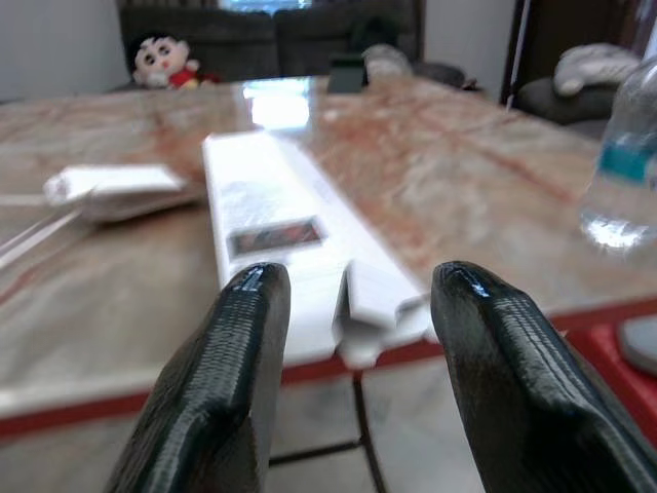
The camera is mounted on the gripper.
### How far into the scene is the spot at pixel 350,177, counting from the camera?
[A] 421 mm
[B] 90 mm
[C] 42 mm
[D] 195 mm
A

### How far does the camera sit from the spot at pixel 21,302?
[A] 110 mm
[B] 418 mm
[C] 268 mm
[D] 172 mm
C

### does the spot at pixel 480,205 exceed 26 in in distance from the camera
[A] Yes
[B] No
B

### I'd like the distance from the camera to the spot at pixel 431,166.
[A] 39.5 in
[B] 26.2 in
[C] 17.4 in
C

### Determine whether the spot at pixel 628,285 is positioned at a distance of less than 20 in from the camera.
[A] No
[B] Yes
B

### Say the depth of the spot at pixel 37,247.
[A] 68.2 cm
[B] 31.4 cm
B

